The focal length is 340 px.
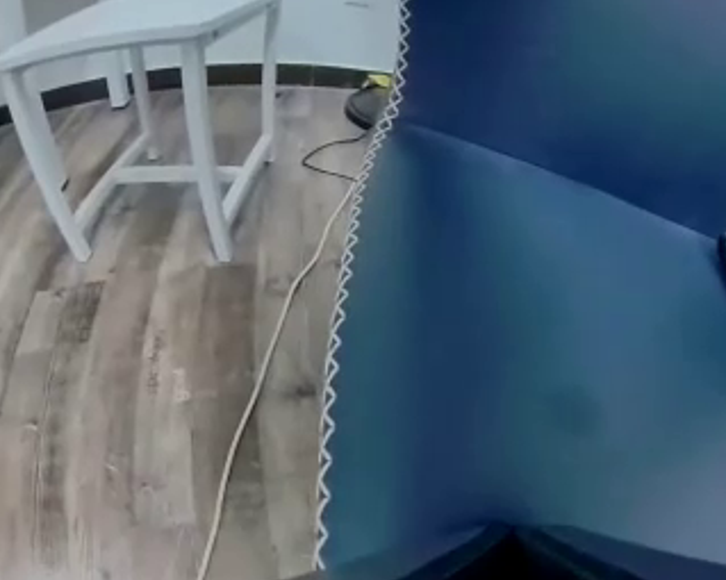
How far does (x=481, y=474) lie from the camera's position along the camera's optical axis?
10.2 cm

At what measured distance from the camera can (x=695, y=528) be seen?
0.079 metres

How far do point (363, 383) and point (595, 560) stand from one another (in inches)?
3.64

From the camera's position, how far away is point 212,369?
57.2 cm

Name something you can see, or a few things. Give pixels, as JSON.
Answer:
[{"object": "white chair", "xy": [149, 17]}]

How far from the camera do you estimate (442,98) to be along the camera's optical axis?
0.224 meters

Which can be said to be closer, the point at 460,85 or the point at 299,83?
the point at 460,85

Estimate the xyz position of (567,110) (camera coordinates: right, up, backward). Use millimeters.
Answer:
(129, 133, -202)

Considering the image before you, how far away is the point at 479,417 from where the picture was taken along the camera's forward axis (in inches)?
4.56

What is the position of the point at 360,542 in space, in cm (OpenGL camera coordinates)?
(-0.6, -7.3, -8.7)

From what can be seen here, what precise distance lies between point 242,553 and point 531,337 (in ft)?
1.569

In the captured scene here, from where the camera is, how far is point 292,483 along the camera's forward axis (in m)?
0.459

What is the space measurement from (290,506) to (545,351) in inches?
17.49

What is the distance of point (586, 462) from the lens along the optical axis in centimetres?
10.7

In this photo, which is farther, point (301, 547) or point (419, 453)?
point (301, 547)

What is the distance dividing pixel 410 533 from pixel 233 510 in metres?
0.447

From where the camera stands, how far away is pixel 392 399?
11.9 centimetres

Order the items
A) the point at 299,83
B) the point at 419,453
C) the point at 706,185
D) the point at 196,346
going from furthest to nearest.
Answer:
the point at 299,83, the point at 196,346, the point at 706,185, the point at 419,453
